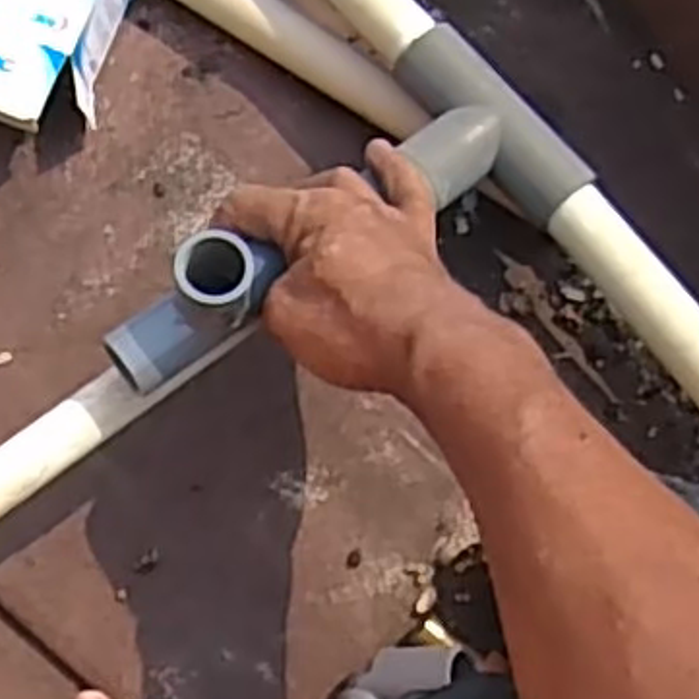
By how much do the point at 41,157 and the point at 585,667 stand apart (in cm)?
44.3

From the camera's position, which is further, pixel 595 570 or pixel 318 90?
pixel 318 90

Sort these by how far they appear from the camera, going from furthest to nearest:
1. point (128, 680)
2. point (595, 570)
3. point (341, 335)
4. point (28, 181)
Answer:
point (28, 181), point (128, 680), point (341, 335), point (595, 570)

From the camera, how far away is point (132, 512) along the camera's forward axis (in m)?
0.615

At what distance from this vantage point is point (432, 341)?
455 millimetres

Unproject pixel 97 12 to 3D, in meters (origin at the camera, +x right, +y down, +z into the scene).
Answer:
(-0.143, -0.192, 0.658)

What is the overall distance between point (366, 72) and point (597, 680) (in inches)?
16.24

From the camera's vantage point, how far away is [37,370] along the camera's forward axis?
2.081 feet

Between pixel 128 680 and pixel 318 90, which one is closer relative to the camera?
pixel 128 680

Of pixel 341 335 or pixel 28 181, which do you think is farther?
pixel 28 181

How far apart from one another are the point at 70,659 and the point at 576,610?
31.2cm

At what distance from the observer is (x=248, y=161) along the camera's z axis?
2.228ft

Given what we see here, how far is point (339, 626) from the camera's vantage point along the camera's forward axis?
608 millimetres

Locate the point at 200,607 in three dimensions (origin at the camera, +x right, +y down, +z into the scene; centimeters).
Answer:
(-7.7, 13.2, 60.6)

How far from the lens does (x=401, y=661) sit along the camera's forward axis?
0.569 meters

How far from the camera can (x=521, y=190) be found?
24.14 inches

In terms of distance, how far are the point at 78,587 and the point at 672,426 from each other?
328 millimetres

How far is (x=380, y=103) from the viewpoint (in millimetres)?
677

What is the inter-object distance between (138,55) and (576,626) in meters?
0.459

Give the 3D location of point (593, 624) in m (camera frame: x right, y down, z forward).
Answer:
(0.072, 0.082, 0.364)

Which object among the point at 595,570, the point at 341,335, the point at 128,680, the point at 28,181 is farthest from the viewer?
the point at 28,181

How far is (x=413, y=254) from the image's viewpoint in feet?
1.616

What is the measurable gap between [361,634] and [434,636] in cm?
3.9
